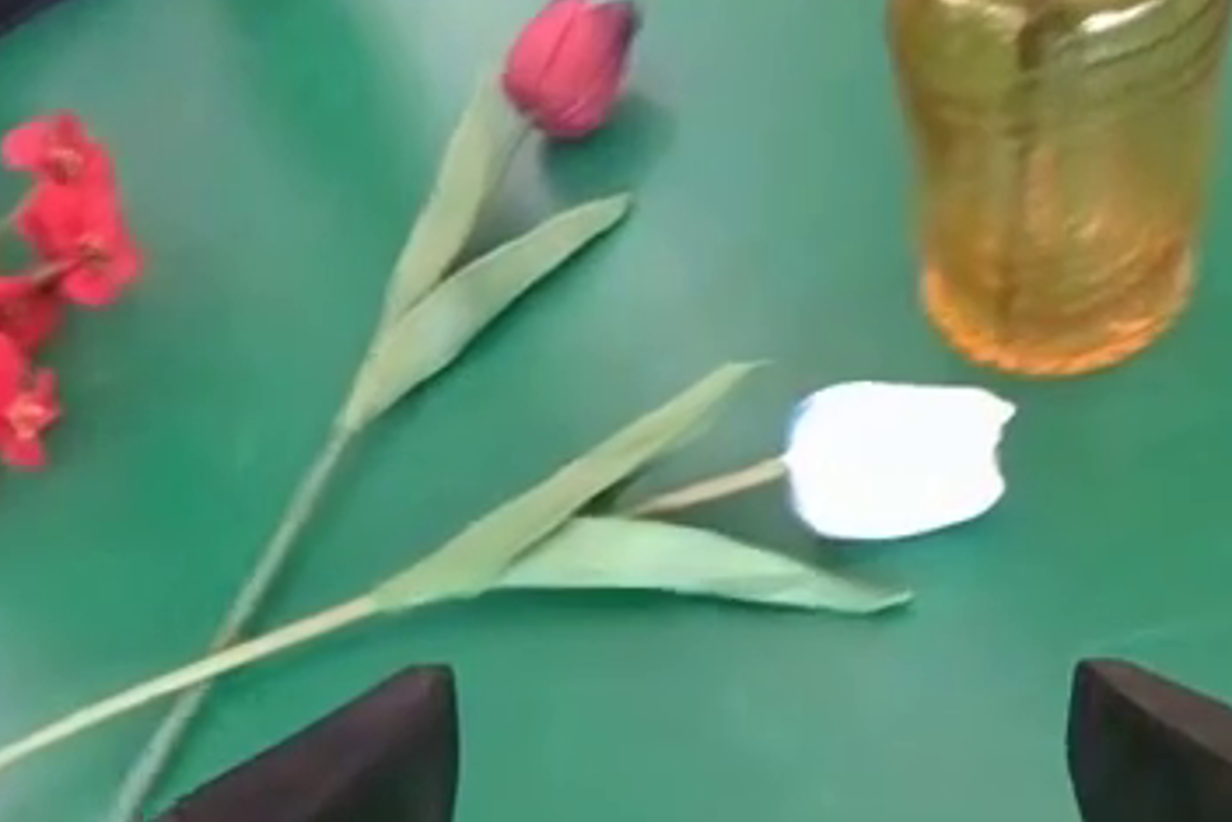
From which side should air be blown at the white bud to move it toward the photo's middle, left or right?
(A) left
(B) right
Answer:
B
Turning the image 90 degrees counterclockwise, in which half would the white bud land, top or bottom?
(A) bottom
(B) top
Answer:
B
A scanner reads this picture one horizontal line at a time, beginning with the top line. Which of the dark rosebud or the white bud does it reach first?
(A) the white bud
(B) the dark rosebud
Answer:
B
